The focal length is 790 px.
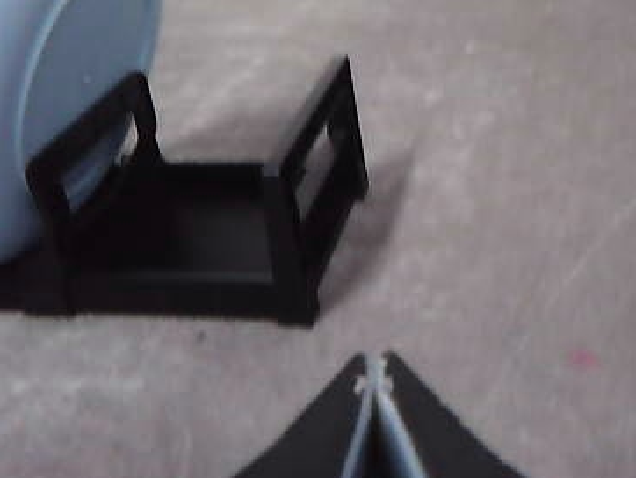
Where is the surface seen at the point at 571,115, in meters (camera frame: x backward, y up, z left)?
(-0.465, 0.074, -0.152)

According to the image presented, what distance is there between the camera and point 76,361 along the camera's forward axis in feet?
1.151

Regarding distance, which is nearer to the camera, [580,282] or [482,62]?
[580,282]

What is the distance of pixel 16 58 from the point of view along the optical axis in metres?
0.301

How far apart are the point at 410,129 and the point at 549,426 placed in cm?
25.0

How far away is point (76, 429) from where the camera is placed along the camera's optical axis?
1.037 ft

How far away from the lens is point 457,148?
455 millimetres

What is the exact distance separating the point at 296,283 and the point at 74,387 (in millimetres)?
100

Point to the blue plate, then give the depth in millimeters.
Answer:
(13, 48), 297 millimeters

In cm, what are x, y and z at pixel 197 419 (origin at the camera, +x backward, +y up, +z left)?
(-31.0, -6.9, 4.6)

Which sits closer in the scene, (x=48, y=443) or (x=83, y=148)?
(x=48, y=443)

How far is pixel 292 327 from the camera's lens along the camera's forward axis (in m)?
0.345

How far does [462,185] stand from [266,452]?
339 mm

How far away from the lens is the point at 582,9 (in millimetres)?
607

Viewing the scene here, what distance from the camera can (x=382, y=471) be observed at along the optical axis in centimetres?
11.6

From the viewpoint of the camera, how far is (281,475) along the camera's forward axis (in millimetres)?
89

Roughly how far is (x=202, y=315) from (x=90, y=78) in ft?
0.398

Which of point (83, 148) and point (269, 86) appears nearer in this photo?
point (83, 148)
